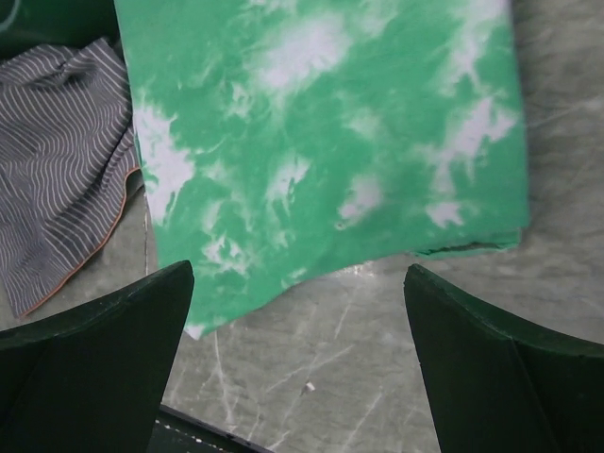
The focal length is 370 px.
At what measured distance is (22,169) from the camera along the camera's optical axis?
1.290 ft

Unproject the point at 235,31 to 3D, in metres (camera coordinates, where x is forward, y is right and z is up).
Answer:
(0.238, -0.048, 0.124)

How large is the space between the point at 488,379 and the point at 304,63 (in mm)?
203

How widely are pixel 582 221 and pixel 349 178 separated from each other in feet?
0.439

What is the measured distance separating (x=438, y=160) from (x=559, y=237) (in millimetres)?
93

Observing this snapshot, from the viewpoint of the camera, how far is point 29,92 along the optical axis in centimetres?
35.1

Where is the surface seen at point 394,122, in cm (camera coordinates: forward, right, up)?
(19.8, 4.6, 5.5)

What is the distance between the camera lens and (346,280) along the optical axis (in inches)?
10.57

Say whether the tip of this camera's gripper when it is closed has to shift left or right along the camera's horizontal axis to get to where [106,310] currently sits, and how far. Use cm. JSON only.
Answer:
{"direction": "left", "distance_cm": 4.6}

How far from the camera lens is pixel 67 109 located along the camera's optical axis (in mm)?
355

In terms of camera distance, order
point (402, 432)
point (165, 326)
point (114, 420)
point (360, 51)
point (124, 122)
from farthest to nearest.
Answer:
point (124, 122)
point (402, 432)
point (360, 51)
point (165, 326)
point (114, 420)

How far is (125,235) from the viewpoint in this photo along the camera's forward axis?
0.352 metres

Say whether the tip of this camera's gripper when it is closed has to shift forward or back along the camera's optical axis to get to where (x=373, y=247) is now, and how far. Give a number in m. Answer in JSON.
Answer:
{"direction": "forward", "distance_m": 0.045}

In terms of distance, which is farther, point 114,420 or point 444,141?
point 444,141

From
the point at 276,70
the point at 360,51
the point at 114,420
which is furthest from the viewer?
the point at 276,70

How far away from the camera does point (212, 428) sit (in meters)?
0.347

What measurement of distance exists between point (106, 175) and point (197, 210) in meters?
0.131

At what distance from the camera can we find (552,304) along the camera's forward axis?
0.218 m

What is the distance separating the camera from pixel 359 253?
19.9 centimetres

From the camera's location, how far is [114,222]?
1.154 ft

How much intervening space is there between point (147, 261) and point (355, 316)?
0.202 m

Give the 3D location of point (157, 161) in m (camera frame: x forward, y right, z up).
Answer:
(0.282, -0.116, 0.048)

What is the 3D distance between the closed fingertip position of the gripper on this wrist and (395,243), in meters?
0.063

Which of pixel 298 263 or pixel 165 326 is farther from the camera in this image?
pixel 298 263

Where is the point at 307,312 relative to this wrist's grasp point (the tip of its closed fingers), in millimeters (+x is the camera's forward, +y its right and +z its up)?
(136, 4, -49)

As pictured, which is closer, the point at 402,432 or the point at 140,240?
the point at 402,432

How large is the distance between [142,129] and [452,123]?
0.734ft
